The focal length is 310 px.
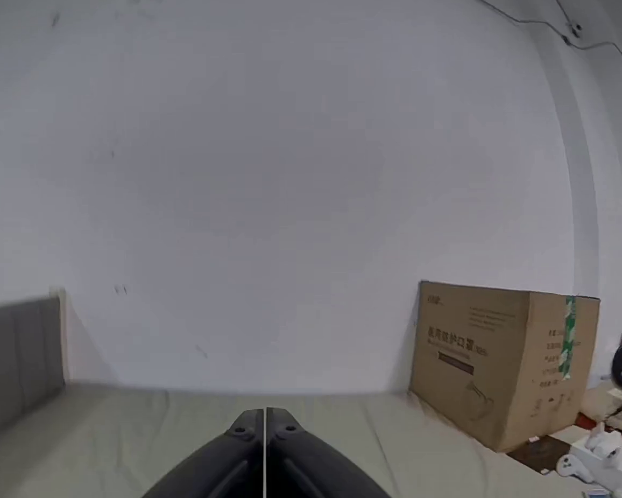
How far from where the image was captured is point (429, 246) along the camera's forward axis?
136.7cm

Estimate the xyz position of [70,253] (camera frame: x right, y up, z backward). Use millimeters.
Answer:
(-962, 7, -976)

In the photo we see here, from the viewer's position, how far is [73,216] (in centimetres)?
98.8

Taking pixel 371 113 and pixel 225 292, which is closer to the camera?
pixel 225 292

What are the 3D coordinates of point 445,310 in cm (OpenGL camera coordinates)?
(54.4, -23.1, -114.3)

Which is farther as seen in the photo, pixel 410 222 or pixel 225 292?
pixel 410 222

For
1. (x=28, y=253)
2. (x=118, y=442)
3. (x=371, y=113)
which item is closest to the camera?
(x=118, y=442)

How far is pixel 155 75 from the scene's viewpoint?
1.108 m

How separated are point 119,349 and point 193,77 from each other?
1202 millimetres

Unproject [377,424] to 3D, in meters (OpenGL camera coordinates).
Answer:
(0.249, -0.588, -0.922)

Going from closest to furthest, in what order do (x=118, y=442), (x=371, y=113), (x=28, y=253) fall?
(x=118, y=442) < (x=28, y=253) < (x=371, y=113)

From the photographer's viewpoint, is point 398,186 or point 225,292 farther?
point 398,186

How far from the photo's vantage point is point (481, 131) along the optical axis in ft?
4.977

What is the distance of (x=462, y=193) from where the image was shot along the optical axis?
56.70 inches

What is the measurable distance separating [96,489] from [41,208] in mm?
1136

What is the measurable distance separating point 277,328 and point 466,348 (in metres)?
0.723

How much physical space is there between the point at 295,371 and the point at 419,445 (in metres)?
0.581

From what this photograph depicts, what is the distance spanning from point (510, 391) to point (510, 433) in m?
0.144

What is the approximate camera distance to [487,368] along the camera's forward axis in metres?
0.863

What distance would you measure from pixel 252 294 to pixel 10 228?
3.759ft

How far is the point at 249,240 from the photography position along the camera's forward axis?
45.87 inches

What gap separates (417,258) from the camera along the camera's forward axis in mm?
1347

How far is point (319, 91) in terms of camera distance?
4.215 ft
